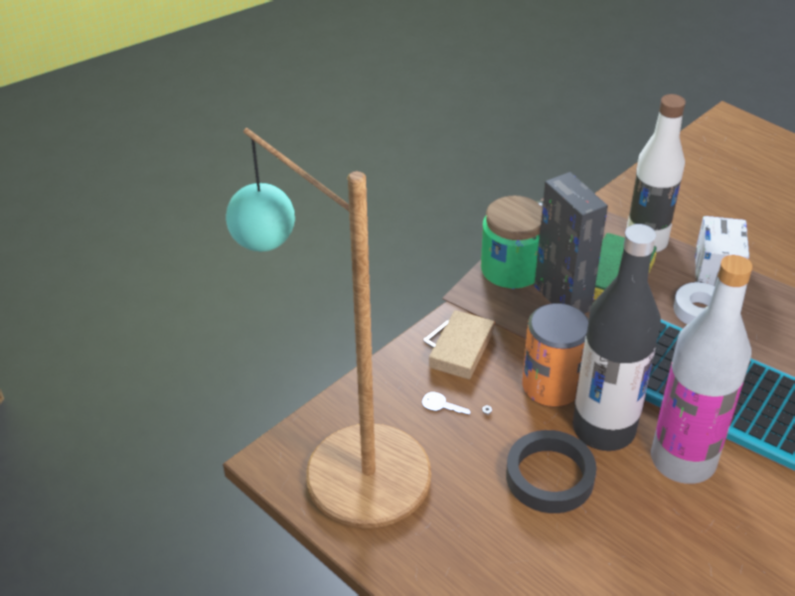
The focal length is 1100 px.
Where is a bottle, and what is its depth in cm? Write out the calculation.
Location: (618, 351)
Endpoints: (586, 331), (655, 343)
Apparent size = √((655 − 586)² + (343 − 331)²) = 70 px
Actual size ≈ 7.4 cm
Distance = focal length × actual size ÷ apparent size = 1100 × 7.4 ÷ 70 = 116.3 cm
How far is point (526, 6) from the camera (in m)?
3.581
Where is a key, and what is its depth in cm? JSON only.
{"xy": [439, 403], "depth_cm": 134.4}
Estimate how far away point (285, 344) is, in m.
2.477
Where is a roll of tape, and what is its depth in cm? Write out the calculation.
Location: (544, 497)
Endpoints: (506, 471), (595, 471)
Apparent size = 595 − 506 = 89 px
Actual size ≈ 10.1 cm
Distance = focal length × actual size ÷ apparent size = 1100 × 10.1 ÷ 89 = 124.8 cm
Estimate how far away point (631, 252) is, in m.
1.115
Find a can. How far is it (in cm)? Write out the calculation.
Location: (554, 354)
Endpoints: (546, 404), (560, 304)
Apparent size = √((560 − 546)² + (404 − 304)²) = 101 px
Actual size ≈ 12.4 cm
Distance = focal length × actual size ÷ apparent size = 1100 × 12.4 ÷ 101 = 135.0 cm
